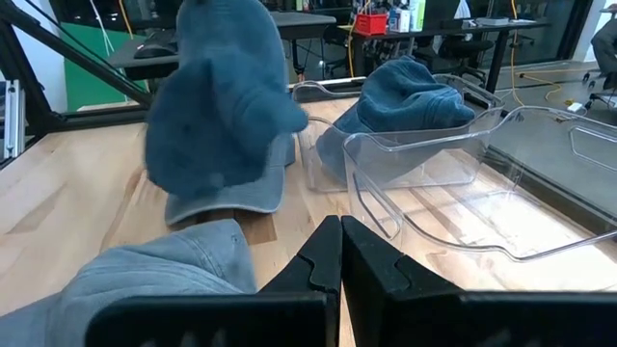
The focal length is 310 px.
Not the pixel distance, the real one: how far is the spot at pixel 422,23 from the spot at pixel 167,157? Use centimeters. 292.7 cm.
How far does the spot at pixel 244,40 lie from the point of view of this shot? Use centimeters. 29.7 cm.
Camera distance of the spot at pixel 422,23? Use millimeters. 2708 mm.
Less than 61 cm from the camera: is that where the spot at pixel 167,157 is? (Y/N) Y.
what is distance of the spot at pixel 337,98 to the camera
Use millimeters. 758 mm.
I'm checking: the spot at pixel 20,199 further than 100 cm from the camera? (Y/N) N.
